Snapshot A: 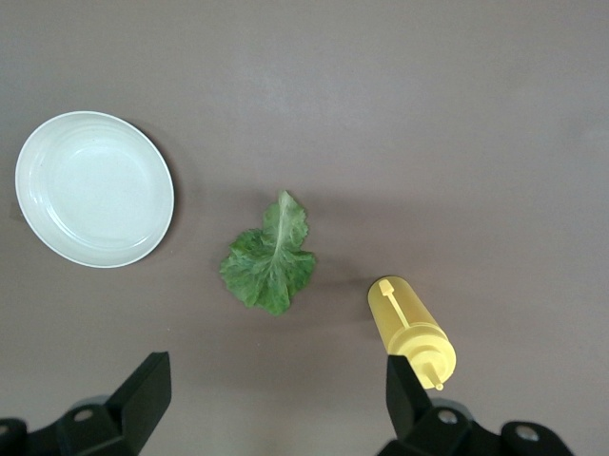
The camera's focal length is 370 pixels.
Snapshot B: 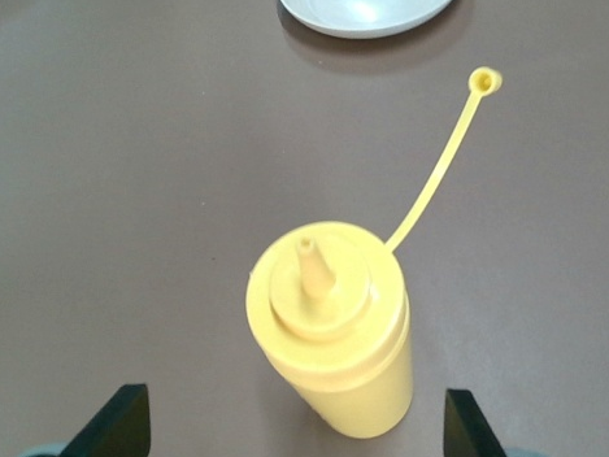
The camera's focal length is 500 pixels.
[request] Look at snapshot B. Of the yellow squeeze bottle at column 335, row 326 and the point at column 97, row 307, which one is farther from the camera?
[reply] The point at column 97, row 307.
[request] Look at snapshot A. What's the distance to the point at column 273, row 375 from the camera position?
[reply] 54.6 cm.
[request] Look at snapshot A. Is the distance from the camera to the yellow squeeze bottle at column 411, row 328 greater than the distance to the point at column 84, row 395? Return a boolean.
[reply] False
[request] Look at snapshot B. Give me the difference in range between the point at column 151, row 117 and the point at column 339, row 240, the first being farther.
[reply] 30.1 cm.
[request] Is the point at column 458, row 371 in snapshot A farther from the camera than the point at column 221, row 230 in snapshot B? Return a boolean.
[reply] True
